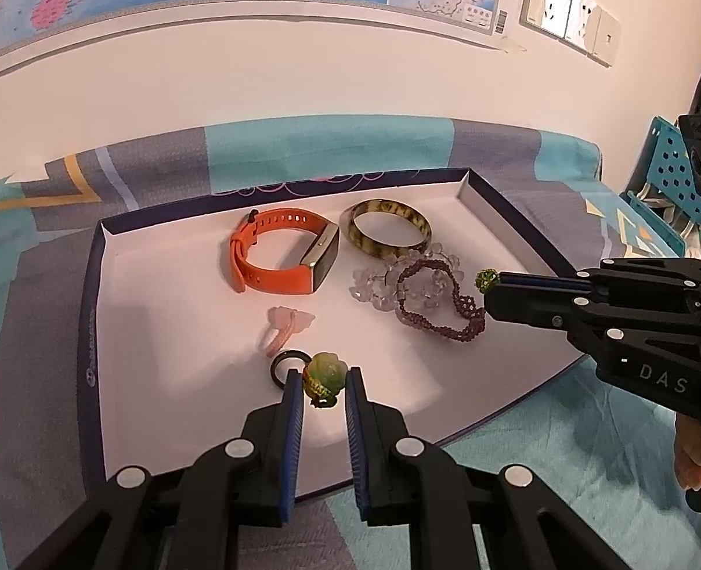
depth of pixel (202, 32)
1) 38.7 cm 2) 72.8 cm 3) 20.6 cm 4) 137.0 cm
3)
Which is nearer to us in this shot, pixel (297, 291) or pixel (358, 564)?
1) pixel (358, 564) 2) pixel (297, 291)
1)
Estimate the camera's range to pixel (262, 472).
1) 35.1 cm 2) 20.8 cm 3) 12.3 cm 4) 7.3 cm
4)
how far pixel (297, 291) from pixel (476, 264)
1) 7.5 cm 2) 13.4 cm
2)
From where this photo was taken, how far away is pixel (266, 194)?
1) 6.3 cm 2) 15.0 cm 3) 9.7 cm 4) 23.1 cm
4)
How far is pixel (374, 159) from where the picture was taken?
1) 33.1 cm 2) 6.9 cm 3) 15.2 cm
1)
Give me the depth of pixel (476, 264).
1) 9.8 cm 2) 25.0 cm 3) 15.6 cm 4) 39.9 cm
2)
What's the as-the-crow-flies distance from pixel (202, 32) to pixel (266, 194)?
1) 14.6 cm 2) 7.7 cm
1)
